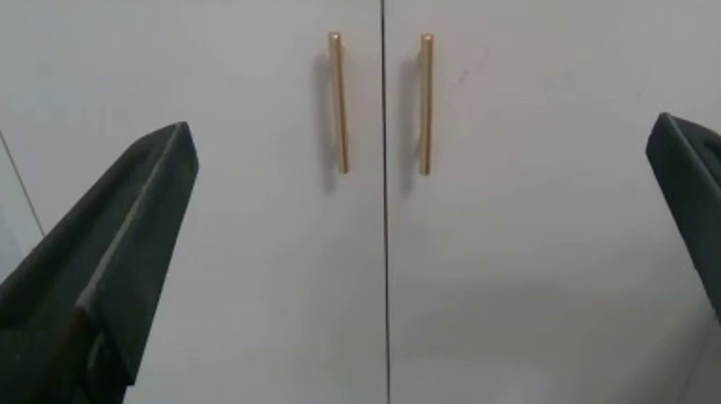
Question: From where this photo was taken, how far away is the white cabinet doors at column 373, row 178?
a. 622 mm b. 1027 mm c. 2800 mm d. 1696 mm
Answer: a

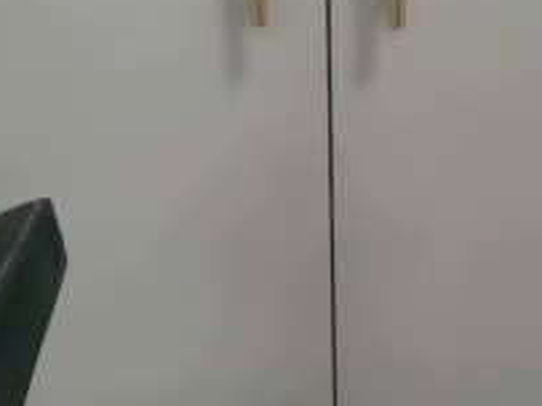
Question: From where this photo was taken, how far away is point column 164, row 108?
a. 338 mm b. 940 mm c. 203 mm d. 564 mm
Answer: d

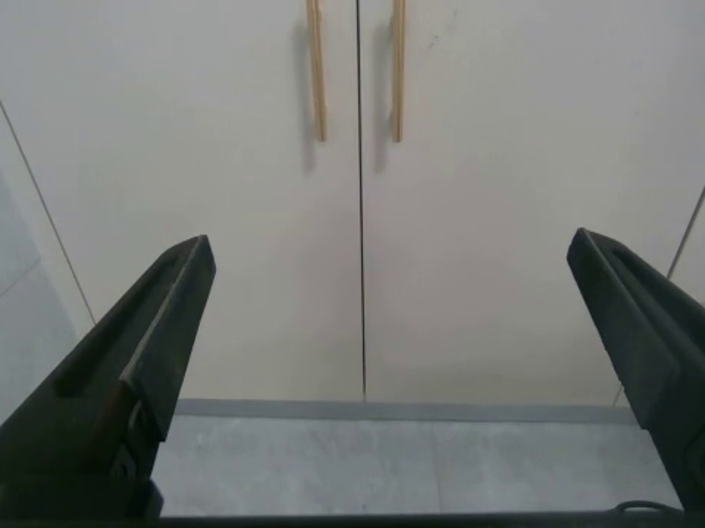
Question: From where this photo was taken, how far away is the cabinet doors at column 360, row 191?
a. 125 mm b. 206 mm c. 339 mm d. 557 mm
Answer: d

